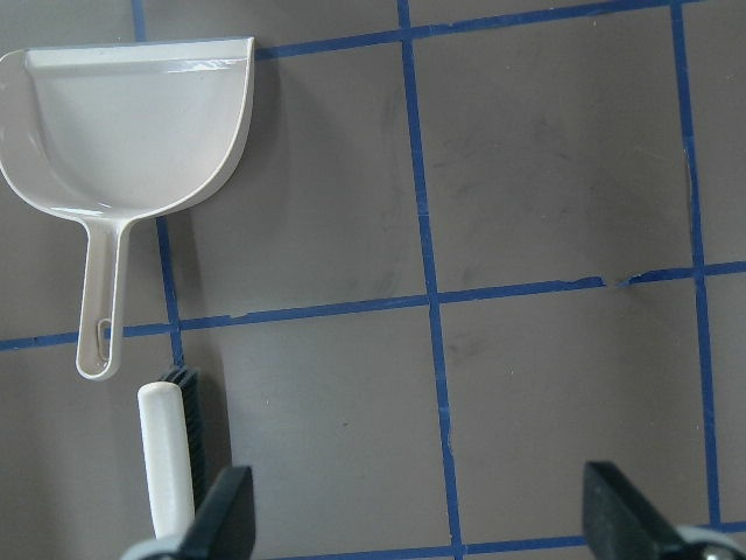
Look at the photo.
The handle at (101, 309), relative to the gripper: left side or right side? Answer in JSON.
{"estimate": "left"}
So how far away from us is the handle at (101, 309) in this picture, in centimetres? Answer in JSON.
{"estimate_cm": 44.3}
